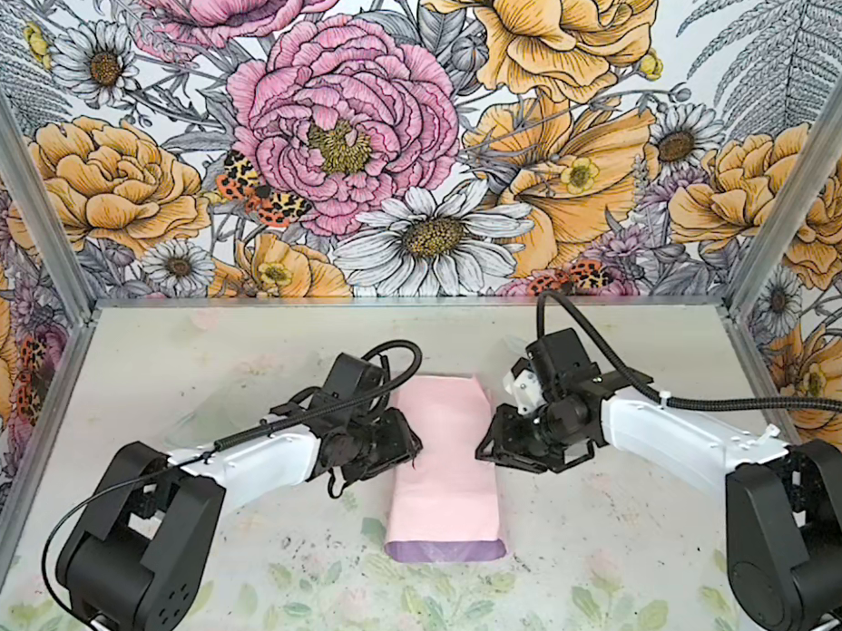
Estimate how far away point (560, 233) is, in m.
1.184
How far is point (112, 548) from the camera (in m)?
0.516
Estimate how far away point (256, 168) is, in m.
1.081
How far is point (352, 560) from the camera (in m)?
0.929
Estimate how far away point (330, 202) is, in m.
1.129
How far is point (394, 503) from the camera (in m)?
0.904
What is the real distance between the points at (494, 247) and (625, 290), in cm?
28.2
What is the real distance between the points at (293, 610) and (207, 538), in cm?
40.1
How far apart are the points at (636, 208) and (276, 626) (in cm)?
85.8
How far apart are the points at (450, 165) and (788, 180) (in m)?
0.542
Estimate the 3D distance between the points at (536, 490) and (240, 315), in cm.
61.8
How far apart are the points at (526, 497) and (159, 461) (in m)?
0.598
